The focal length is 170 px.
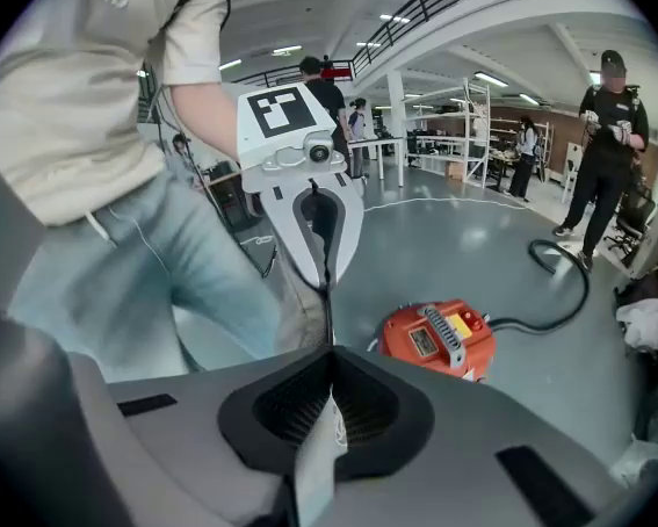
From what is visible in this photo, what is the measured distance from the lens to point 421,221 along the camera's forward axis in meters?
1.508

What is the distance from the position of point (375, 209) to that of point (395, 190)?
701mm

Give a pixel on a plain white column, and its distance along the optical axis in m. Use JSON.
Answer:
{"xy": [400, 118], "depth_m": 2.987}

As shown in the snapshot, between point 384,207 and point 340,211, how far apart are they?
1913 millimetres

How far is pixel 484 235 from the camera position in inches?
46.06

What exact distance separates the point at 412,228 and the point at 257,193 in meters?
1.535

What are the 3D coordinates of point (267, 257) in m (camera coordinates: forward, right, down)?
(1.540, -0.556, -0.056)

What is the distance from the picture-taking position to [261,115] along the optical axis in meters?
0.129

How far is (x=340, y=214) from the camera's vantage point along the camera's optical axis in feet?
0.555

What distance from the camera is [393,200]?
2.006 meters

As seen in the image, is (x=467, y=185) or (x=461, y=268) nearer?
(x=461, y=268)

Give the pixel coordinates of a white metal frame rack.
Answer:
[478,118]

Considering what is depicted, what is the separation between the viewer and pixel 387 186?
250.0 centimetres

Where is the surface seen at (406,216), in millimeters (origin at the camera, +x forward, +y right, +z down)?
(1632, 776, -469)

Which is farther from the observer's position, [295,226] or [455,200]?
[455,200]

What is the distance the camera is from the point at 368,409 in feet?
0.239

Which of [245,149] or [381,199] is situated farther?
[381,199]

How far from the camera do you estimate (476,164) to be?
7.121 ft

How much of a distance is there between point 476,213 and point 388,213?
95.4 centimetres
